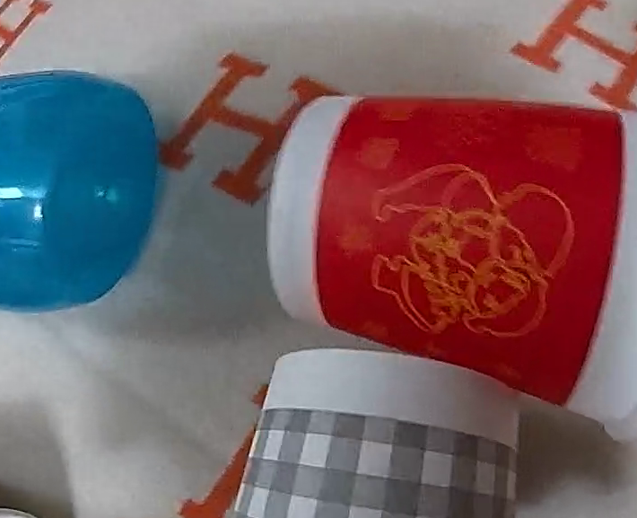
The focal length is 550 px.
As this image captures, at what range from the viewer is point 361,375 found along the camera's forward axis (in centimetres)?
9.5

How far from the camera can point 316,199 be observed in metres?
0.101

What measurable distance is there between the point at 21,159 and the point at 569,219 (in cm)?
12.1

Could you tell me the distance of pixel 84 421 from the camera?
15.2cm

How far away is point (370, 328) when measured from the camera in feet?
0.352

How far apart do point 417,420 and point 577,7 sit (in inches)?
6.32

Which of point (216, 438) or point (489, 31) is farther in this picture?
point (489, 31)

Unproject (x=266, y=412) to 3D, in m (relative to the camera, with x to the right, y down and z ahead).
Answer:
(-0.010, 0.030, 0.105)

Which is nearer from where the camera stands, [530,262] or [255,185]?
[530,262]

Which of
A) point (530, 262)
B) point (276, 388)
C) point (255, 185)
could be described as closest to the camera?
point (530, 262)

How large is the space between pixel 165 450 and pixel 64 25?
18.0cm

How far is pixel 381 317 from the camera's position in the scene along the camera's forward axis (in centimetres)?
10.3

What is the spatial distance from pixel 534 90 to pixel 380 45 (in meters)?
0.050

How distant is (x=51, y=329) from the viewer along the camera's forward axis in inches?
6.40

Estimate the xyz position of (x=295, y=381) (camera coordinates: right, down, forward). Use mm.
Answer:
(-4, 23, 101)

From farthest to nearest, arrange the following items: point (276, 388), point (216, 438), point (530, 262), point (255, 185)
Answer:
point (255, 185) > point (216, 438) > point (276, 388) > point (530, 262)

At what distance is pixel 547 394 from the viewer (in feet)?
0.311

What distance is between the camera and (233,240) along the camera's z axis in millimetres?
159

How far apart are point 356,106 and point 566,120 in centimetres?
4.0

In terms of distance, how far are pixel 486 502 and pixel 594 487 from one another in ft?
0.187

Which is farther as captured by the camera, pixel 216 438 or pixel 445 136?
pixel 216 438

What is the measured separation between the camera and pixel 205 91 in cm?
17.8

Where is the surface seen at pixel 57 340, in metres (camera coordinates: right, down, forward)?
(-0.083, 0.022, 0.161)
